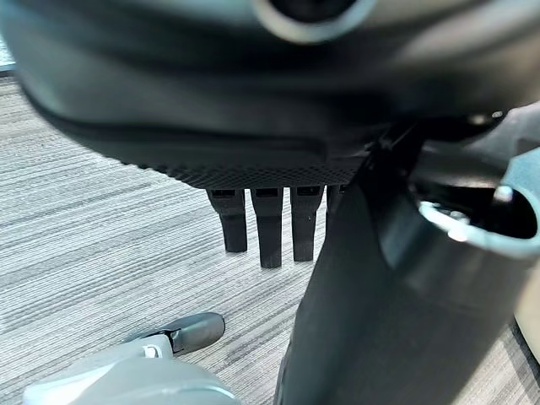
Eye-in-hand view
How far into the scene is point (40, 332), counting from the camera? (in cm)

In camera coordinates, point (40, 332) has a depth of 48.1 cm.

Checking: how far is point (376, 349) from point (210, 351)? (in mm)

The distance of point (376, 349) from point (210, 351) is about 594 mm.

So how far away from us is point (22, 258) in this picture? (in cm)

From where the picture was taken, point (22, 258) is about 48.7 cm away.

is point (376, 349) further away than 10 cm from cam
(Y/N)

N

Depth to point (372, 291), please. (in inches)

Along the camera's viewing axis, point (372, 291) is 2.5 in out.

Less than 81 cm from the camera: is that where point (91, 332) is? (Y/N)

Y

